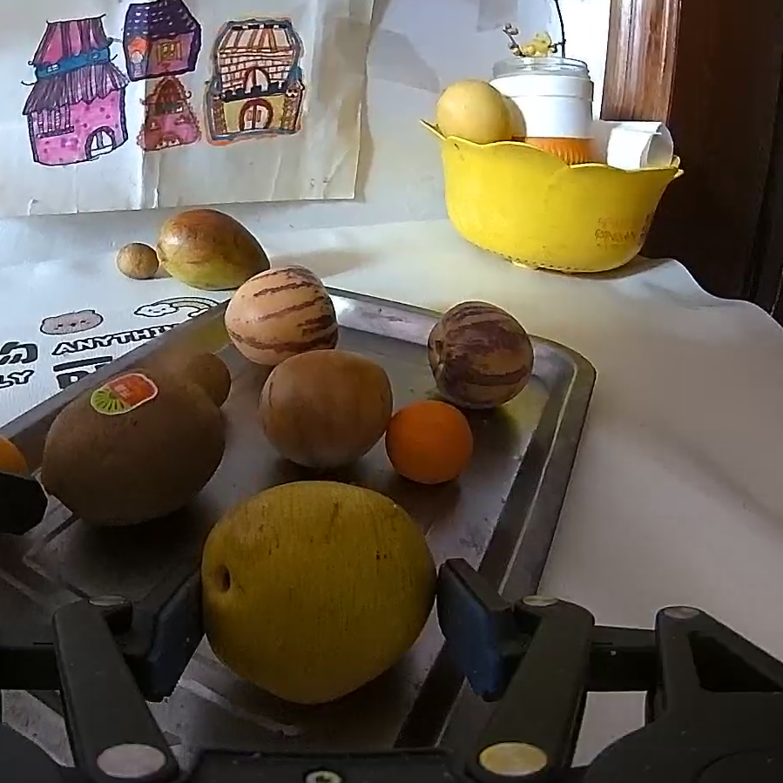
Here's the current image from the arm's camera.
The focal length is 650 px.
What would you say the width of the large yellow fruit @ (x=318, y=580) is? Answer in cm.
4.8 cm

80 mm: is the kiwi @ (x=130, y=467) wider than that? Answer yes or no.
no

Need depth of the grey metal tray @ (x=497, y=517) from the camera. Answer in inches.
About 9.0 in from the camera.

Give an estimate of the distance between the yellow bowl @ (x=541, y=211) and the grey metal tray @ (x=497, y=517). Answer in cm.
Close to 28.6 cm.

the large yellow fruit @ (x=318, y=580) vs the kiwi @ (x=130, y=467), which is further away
The kiwi, I'd say.

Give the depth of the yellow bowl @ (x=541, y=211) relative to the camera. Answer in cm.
Its depth is about 42.9 cm.

